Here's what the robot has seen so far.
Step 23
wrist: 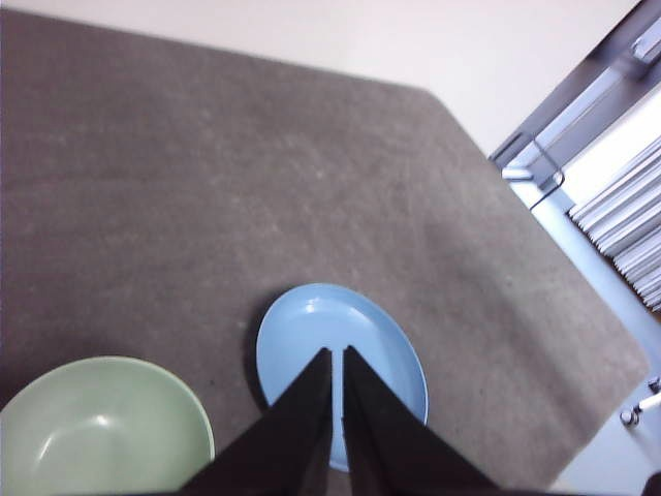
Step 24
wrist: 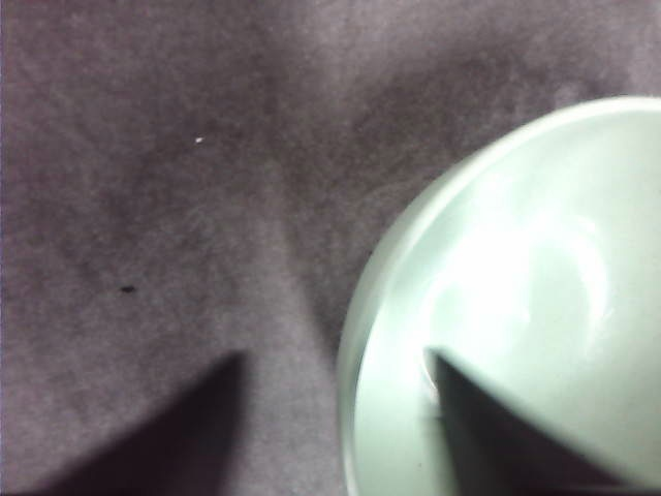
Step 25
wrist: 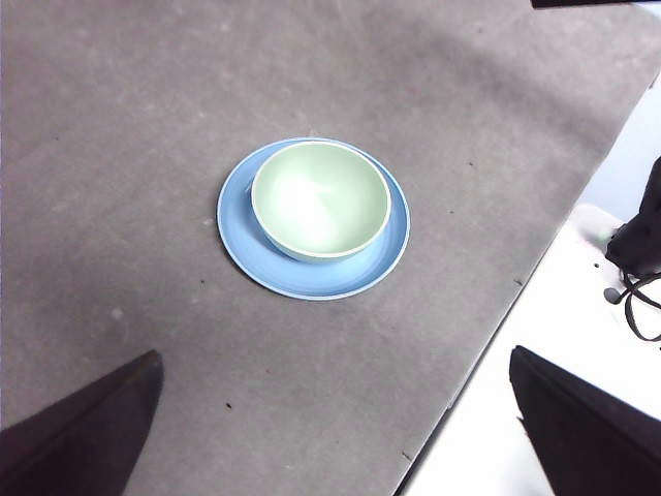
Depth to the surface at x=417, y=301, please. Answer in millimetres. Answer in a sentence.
From the viewpoint of this photo, the surface at x=417, y=301 is 481 millimeters away.

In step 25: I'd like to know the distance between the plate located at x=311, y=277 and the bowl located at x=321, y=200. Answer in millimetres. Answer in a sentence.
A string stretched from the plate located at x=311, y=277 to the bowl located at x=321, y=200 would measure 93 millimeters.

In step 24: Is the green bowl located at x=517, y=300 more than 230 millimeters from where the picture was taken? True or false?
False

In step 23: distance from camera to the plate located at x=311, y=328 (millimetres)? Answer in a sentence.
From the look of it, the plate located at x=311, y=328 is 508 millimeters from the camera.

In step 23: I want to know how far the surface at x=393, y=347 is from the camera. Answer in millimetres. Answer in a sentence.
The picture puts the surface at x=393, y=347 at a depth of 546 millimeters.

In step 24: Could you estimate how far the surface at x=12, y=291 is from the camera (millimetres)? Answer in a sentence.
Seen from the camera, the surface at x=12, y=291 lies at a depth of 130 millimeters.

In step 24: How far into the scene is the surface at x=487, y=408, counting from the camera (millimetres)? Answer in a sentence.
The range from the camera to the surface at x=487, y=408 is 88 millimeters.

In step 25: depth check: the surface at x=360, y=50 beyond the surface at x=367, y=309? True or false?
True

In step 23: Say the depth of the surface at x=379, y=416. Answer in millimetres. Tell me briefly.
The camera depth at the surface at x=379, y=416 is 85 millimeters.

